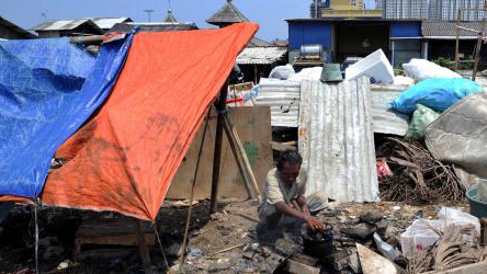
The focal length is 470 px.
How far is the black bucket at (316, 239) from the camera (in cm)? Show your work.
Endpoints: (326, 224), (326, 256)
Physical size ≈ 26.5 cm
Size in the image = 256 − 224 = 32 px
Depth = focal length × physical size / size in the image = 470 × 26.5 / 32 = 389.2 cm
